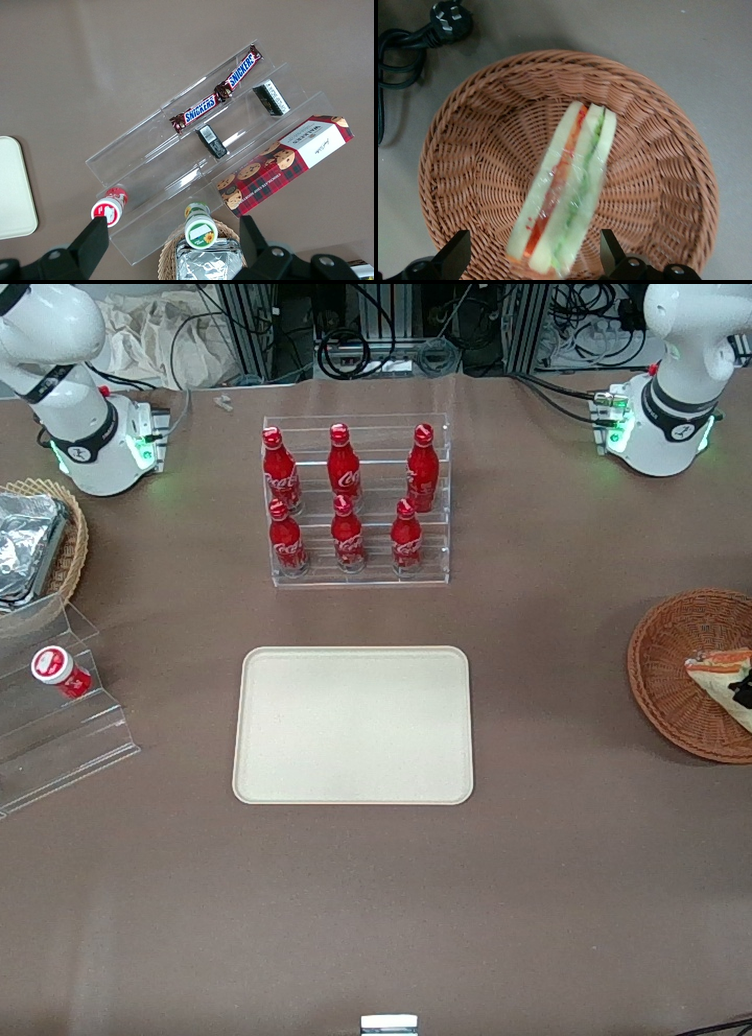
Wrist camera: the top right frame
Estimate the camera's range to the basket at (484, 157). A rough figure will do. 256 mm
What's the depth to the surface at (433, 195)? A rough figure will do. 231 mm
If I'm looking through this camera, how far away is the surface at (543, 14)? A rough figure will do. 237 mm
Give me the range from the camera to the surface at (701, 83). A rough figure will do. 226 mm
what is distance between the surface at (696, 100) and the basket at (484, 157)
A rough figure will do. 235 mm
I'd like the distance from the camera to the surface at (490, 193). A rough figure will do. 264 mm
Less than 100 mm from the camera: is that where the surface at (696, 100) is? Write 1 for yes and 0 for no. 0
